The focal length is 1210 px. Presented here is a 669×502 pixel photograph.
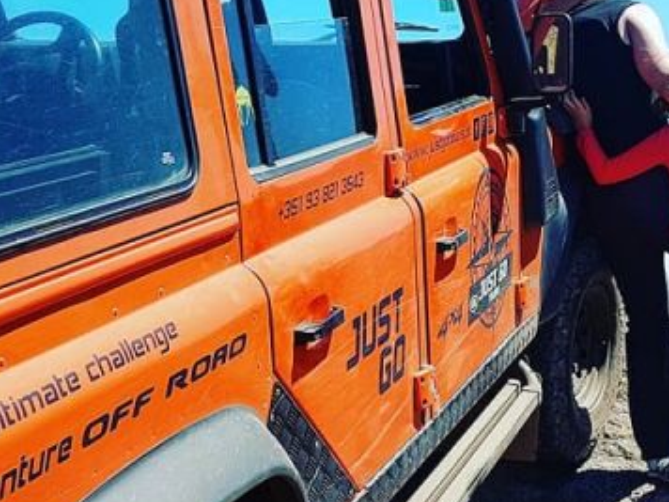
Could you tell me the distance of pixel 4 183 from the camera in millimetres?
2026

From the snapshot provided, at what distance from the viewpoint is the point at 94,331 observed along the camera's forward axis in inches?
83.2

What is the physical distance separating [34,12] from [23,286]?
519 millimetres

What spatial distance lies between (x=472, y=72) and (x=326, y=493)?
1833mm

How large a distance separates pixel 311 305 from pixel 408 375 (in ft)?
2.25

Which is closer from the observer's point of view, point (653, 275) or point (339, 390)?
point (339, 390)

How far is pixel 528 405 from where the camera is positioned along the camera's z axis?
4.34m

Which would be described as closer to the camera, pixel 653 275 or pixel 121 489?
pixel 121 489

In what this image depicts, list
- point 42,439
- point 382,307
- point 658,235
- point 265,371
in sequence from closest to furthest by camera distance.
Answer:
point 42,439 < point 265,371 < point 382,307 < point 658,235

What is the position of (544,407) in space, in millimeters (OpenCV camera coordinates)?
(840, 627, 4805)

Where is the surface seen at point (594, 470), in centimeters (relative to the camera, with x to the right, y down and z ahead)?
(111, 94, 510)

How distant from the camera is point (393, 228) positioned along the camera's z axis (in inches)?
123

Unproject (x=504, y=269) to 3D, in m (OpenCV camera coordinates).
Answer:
(0.57, 0.06, 4.06)

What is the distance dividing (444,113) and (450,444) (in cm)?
109

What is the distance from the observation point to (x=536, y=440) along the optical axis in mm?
4824

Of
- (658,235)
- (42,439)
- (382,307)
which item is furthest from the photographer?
(658,235)

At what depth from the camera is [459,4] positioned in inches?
161

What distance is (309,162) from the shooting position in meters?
2.83

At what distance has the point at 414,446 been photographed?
11.0 feet

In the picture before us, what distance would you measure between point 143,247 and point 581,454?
10.5ft

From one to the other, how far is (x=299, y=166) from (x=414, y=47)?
1088 millimetres

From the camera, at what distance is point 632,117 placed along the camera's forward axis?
457 cm
